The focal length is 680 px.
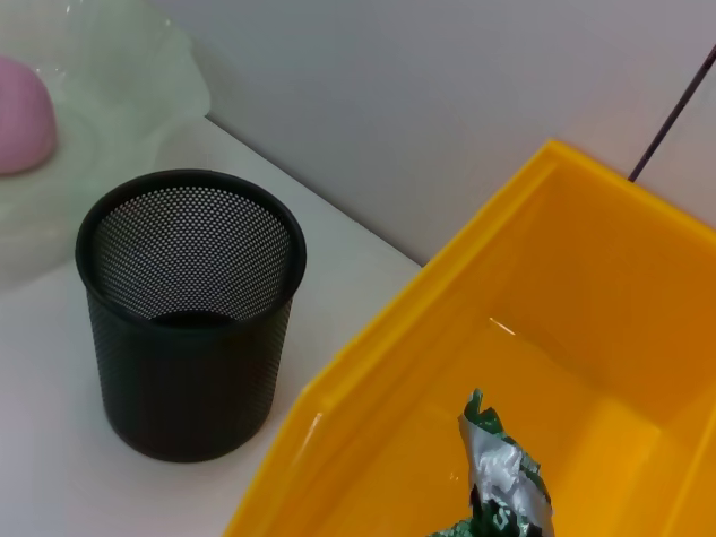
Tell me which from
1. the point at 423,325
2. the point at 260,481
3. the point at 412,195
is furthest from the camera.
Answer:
the point at 412,195

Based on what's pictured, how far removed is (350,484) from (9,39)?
34.7 centimetres

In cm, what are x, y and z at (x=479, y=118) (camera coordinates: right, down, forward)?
(6.0, -7.5, 34.0)

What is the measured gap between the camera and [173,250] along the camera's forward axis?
0.303 metres

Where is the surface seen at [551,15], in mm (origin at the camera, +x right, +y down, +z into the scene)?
(82, -107, 292)

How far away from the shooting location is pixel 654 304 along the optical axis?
0.323 metres

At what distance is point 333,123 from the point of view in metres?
0.399

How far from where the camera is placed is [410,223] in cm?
40.7

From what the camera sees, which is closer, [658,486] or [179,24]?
[658,486]

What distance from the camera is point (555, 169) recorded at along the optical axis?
0.314 meters

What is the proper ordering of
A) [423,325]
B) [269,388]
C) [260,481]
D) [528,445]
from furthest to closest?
1. [528,445]
2. [269,388]
3. [423,325]
4. [260,481]

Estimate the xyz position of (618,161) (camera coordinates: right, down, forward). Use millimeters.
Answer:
(117, -48, 309)

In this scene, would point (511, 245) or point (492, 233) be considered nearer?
point (492, 233)

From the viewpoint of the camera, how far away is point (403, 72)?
352mm

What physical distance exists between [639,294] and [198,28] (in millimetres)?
296

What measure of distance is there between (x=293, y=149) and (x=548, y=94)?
17.5 centimetres

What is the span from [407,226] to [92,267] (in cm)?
20.6

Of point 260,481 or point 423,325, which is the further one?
point 423,325

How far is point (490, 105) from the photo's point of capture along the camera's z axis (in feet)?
1.090

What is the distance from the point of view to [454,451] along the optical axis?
0.334m

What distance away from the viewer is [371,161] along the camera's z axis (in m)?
0.398

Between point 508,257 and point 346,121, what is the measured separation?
0.410 ft

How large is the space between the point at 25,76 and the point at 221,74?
0.363ft
